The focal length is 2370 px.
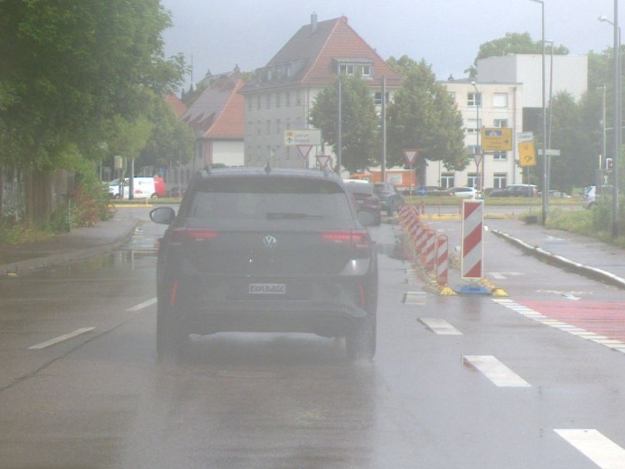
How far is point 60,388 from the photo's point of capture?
637 inches

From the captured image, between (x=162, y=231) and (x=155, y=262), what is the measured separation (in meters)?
0.27

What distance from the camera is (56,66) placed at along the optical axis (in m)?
48.7

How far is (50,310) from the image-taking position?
17991 millimetres

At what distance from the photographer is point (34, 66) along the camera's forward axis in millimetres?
47550

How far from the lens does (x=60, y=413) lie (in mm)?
15069

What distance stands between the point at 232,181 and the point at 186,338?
1.24 metres

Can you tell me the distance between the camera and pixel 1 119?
47077 mm

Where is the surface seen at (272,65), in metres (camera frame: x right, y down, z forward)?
(-0.30, -1.27, 18.01)

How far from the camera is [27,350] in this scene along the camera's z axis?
19.5 meters

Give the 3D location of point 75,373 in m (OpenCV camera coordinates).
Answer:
(-1.73, 1.01, 17.40)

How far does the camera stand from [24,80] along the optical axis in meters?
46.8

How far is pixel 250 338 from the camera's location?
1812cm

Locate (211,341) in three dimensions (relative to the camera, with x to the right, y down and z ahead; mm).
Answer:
(-772, 816, 18158)
